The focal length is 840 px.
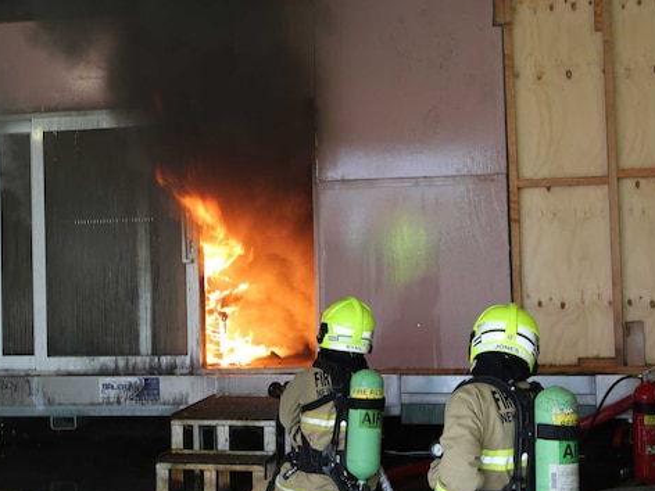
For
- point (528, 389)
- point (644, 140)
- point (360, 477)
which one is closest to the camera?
point (528, 389)

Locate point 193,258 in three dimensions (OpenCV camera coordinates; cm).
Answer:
(-119, 12, 756)

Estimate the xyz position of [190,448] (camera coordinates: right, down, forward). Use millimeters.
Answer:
(-1049, 1565, 6528)

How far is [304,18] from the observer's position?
7.26 metres

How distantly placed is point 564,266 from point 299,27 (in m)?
3.03

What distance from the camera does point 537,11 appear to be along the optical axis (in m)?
6.99

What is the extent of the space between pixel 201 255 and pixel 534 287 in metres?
2.94

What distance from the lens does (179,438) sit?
6456mm

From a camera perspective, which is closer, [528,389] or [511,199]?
[528,389]

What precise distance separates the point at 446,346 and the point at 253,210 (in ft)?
7.19

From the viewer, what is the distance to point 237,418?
629 centimetres

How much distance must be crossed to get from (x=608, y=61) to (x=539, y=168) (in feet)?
3.38

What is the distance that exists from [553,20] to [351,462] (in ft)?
13.7

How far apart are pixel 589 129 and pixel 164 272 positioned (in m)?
3.92

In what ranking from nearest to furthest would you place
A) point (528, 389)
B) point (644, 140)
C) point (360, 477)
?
1. point (528, 389)
2. point (360, 477)
3. point (644, 140)

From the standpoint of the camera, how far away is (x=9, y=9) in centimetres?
820

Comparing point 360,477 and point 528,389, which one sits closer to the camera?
point 528,389

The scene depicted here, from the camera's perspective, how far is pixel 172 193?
765 centimetres

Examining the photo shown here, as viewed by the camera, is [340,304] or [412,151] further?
[412,151]

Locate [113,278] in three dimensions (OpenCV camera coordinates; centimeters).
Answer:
(-195, 30, 778)

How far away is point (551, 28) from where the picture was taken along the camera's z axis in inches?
275

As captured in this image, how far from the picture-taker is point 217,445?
21.0ft

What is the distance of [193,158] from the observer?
24.8 feet
